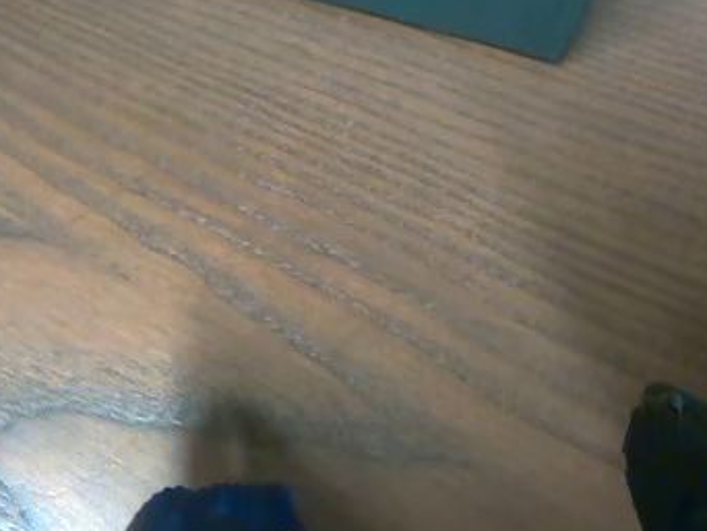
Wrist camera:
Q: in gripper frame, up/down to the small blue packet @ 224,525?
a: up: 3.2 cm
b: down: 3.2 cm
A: b
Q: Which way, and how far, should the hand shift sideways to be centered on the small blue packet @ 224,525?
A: left: 1.3 cm
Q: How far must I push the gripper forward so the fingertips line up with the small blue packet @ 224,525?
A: 1.2 cm
